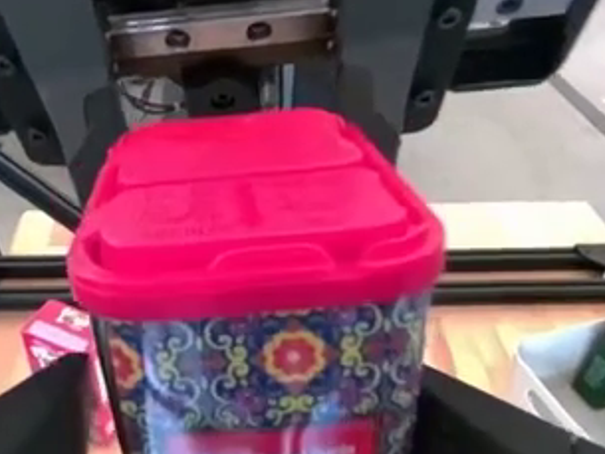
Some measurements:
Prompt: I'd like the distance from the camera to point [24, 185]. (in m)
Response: around 0.585 meters

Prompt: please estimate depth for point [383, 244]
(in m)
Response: around 0.076 meters

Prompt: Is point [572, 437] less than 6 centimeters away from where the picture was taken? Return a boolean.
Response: false

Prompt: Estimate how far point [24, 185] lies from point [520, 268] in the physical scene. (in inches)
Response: around 22.0 inches

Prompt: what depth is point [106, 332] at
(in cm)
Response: around 7.5 centimeters

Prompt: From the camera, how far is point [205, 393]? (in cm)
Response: around 7.8 centimeters

